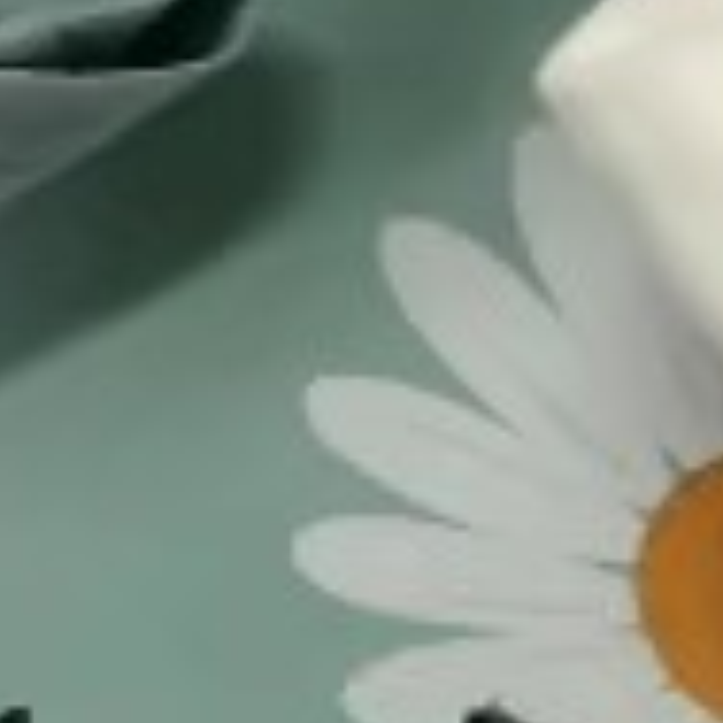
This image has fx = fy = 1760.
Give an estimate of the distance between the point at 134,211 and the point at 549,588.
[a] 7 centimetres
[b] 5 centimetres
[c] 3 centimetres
[a] 7 centimetres
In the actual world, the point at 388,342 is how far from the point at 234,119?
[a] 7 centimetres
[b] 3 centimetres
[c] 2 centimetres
[b] 3 centimetres
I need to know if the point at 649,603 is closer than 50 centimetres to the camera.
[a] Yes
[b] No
[a] Yes
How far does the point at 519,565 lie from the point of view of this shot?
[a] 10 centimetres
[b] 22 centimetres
[b] 22 centimetres
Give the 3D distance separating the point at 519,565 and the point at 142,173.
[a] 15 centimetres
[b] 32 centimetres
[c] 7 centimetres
[c] 7 centimetres
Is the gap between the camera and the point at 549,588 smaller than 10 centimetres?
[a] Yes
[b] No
[b] No
